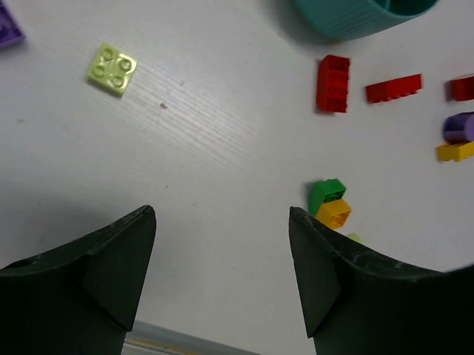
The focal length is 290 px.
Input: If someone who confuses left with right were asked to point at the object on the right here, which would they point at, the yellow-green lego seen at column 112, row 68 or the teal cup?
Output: The yellow-green lego
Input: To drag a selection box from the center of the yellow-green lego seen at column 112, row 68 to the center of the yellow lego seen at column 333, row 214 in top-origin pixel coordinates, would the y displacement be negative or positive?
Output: Positive
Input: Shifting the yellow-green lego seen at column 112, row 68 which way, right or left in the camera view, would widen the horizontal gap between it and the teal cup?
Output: Left
